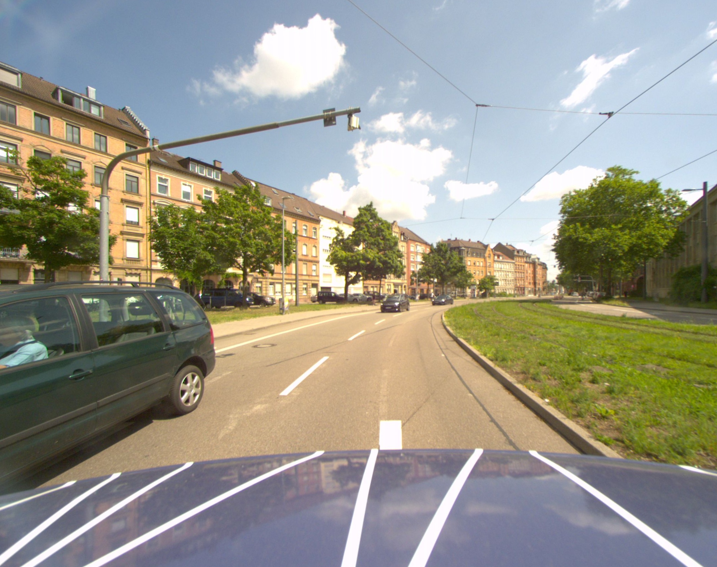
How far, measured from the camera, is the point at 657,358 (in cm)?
666

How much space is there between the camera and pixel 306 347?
33.3ft

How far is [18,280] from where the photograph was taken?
1091 inches

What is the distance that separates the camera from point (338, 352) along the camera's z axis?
29.9 ft

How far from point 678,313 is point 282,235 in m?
28.8

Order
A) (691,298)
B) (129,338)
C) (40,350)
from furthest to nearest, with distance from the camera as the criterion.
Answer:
(691,298), (129,338), (40,350)

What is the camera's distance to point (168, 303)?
440cm

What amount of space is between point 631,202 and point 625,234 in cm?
396

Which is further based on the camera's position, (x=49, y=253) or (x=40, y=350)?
(x=49, y=253)

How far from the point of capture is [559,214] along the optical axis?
40101mm

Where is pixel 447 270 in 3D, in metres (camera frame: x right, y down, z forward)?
(17.75, -2.46, 60.20)

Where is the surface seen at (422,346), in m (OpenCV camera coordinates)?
(2.07, 1.99, 9.63)

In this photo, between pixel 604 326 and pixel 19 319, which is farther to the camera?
pixel 604 326

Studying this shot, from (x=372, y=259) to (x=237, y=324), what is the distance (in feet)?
68.5

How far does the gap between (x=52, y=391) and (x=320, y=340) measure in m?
9.41

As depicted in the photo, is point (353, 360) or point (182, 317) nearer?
point (182, 317)

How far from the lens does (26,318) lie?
2.70m

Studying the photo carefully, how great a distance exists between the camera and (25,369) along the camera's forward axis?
277 centimetres

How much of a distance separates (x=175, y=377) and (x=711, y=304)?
30.7m

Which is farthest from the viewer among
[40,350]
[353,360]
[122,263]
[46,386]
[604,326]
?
[122,263]

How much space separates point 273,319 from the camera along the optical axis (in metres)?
20.4

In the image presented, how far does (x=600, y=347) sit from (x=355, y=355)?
6972 mm

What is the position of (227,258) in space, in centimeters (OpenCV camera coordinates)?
(-1015, -188, 2477)
